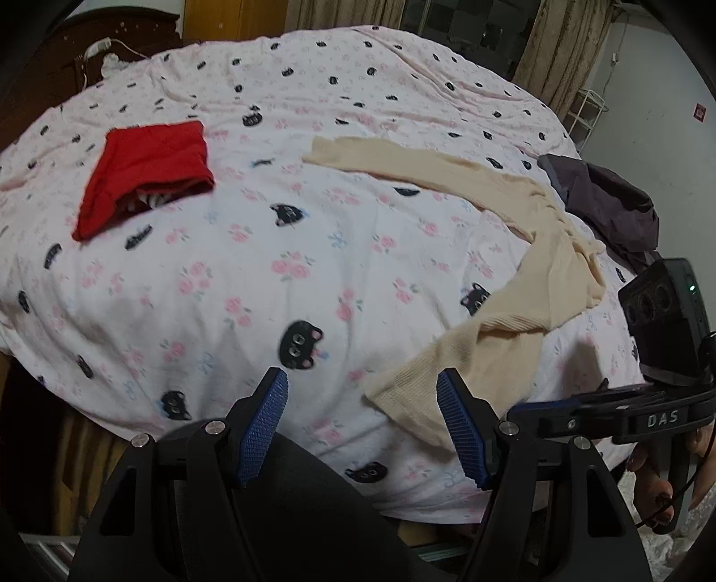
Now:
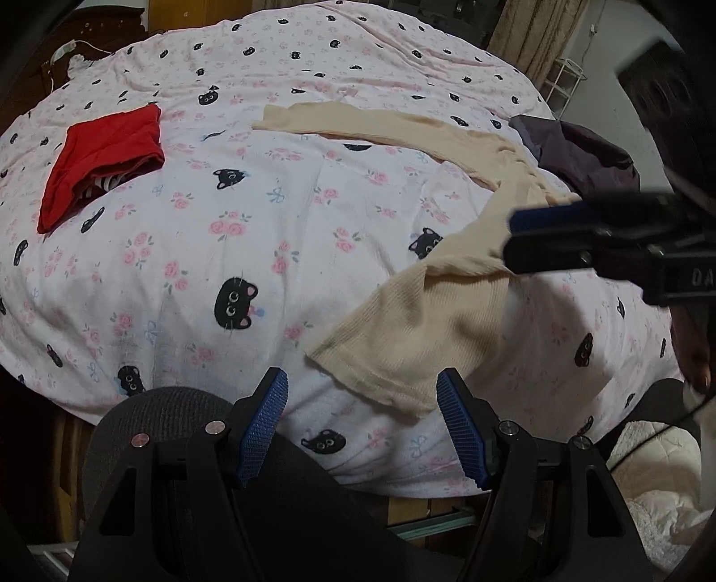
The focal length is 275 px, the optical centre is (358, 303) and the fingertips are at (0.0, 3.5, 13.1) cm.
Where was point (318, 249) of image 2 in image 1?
[380, 299]
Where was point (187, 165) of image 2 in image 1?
[241, 195]
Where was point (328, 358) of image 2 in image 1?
[385, 399]
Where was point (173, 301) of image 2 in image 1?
[234, 336]
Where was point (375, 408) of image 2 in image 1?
[421, 446]
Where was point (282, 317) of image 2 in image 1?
[346, 361]
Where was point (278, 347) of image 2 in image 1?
[340, 388]
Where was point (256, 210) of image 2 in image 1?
[319, 253]
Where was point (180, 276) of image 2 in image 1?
[243, 313]
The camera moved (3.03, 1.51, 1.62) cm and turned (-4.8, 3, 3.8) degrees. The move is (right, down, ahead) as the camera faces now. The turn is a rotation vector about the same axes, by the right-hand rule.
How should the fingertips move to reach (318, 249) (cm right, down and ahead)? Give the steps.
In image 1: (380, 299)
Lens distortion: small
Corrected for the turn = (380, 299) rotated by (4.8, -3, -3.8) degrees = (365, 275)
Shift in x = 365 − 318 = 47 px
Pixels from centre = 365 − 358 = 7 px
Depth = (focal length × move right − pixels from centre × move ahead) ÷ shift = (275 × 3.03 − 7 × 1.62) ÷ 47 = (833.25 − 11.34) ÷ 47 = 821.91 ÷ 47 = 17.5 cm
Right of the camera = (x − centre x) × depth ÷ focal length = (318 − 358) × 17.5 ÷ 275 = -2.5 cm
Down from the camera = (y − centre y) × depth ÷ focal length = (249 − 303) × 17.5 ÷ 275 = -3.4 cm
Offset = (right, down, depth) − fingertips = (-2.5, -3.4, 17.5) − (0.0, 3.5, 13.1) = (-2.5, -6.9, 4.4) cm
Would the fingertips close on that exact spot? no
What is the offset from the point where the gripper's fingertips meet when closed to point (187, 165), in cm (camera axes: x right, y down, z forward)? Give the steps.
In image 1: (241, 195)
Lens distortion: too large to triangulate
Estimated depth ≈ 19.6 cm
Right of the camera ≈ -15.9 cm
Down from the camera ≈ -12.8 cm
Offset = (right, down, depth) − fingertips = (-15.9, -12.8, 19.6) − (0.0, 3.5, 13.1) = (-15.9, -16.3, 6.5) cm
Would the fingertips close on that exact spot? no
